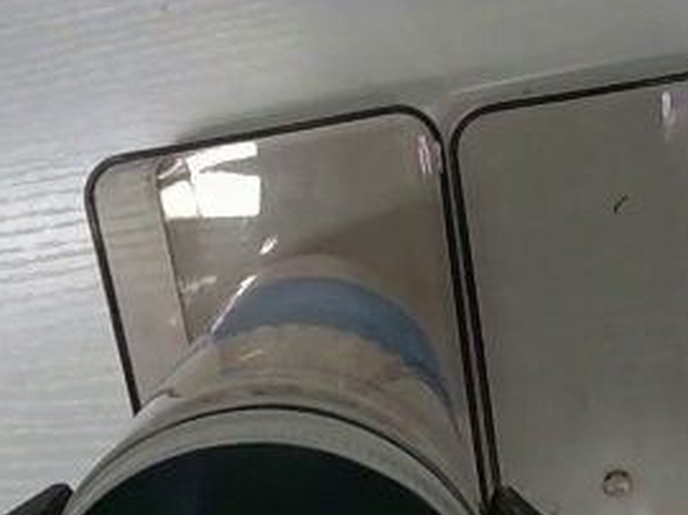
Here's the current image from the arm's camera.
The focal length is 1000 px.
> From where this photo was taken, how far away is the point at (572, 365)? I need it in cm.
28.4 centimetres.
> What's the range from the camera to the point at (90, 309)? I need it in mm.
284 millimetres.
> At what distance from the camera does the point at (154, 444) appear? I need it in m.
0.112 metres.
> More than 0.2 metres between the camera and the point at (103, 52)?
Yes.
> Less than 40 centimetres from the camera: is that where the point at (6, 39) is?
Yes.
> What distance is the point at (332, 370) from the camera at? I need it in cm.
14.2 centimetres.
